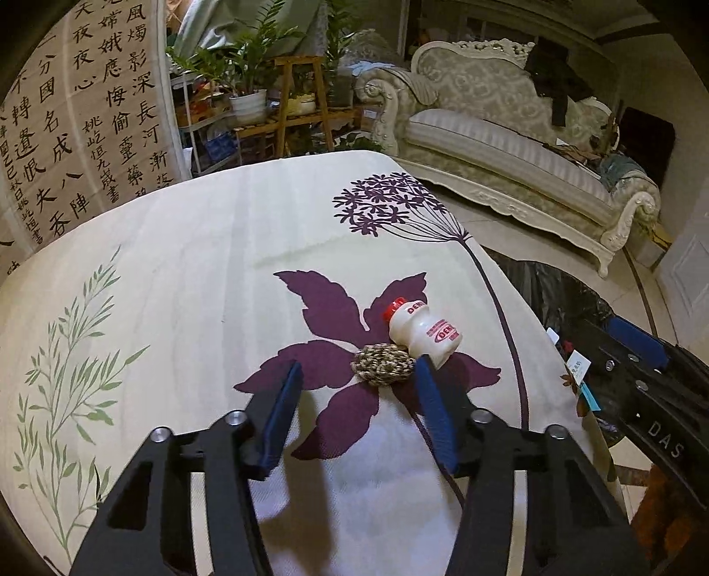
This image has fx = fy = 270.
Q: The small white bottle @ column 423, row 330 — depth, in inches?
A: 4.9
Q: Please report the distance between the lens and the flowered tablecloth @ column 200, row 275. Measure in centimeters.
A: 17.1
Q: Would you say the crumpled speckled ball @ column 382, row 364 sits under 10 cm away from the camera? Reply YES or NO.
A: NO
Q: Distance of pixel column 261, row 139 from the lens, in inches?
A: 43.8
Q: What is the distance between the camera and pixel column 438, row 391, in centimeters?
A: 8.9
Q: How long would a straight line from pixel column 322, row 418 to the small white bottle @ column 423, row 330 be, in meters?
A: 0.063
